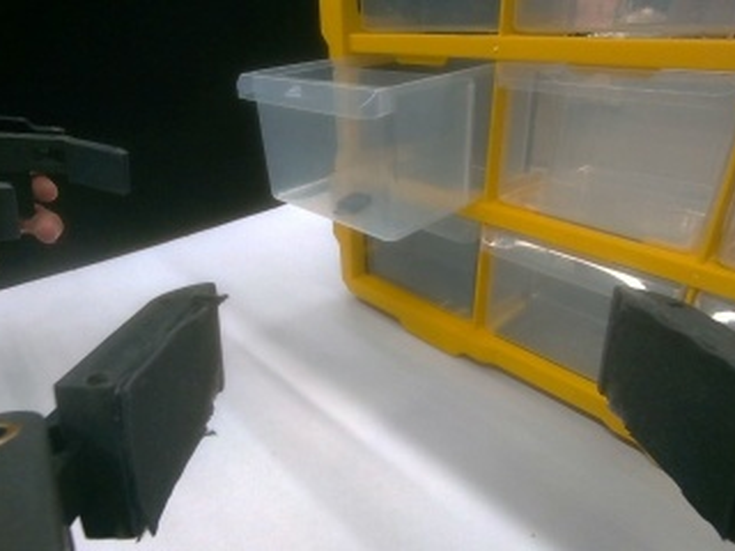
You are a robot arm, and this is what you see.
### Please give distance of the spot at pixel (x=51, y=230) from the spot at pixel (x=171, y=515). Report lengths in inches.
Somewhere around 7 inches.

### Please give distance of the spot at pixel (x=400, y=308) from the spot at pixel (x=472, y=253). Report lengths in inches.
Somewhere around 3 inches.

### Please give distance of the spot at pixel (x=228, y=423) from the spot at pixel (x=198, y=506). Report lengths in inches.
Somewhere around 2 inches.

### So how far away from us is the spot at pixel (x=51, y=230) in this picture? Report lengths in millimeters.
292 millimeters from the camera.

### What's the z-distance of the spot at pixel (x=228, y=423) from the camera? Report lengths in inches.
The spot at pixel (x=228, y=423) sits about 12 inches away.

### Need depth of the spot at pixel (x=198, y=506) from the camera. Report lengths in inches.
The camera is 10 inches from the spot at pixel (x=198, y=506).

